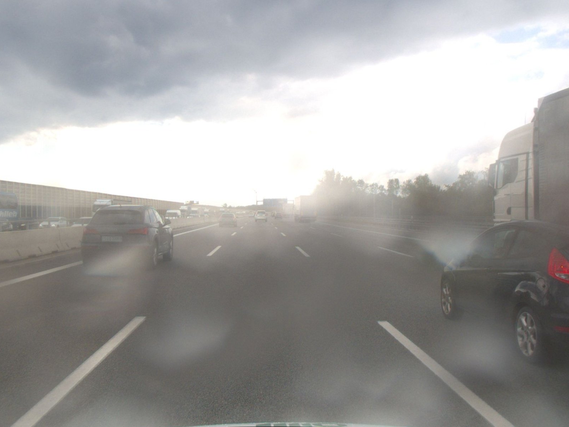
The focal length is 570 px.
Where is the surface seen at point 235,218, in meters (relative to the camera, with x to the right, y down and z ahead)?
(-4.97, 0.49, 57.69)

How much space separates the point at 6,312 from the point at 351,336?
17.0 feet

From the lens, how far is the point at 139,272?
42.7 ft

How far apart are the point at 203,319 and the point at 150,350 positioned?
1846mm

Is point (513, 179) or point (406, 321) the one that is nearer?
point (406, 321)

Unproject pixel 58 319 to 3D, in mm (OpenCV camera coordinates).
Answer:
(-3228, 1438, 8134)

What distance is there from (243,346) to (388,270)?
30.2ft

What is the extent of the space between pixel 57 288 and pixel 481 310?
8.38 m

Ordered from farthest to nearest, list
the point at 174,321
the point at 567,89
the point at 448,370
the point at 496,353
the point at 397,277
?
the point at 397,277 > the point at 567,89 > the point at 174,321 > the point at 496,353 > the point at 448,370

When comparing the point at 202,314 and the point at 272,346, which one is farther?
the point at 202,314

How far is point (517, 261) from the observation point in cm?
660

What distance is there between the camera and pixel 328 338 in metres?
7.09

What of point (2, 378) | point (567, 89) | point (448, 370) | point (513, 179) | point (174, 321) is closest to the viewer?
point (2, 378)

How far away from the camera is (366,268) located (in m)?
15.8

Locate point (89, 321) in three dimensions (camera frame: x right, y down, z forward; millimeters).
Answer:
(-2680, 1422, 7849)

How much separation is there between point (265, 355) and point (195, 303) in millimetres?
3484

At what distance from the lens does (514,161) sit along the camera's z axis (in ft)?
48.4

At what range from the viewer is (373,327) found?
771cm

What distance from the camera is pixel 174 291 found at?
1087 cm

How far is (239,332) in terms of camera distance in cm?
727

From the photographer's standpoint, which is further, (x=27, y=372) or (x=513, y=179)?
(x=513, y=179)

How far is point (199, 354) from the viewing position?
6172 mm

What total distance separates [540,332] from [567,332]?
1.50 feet
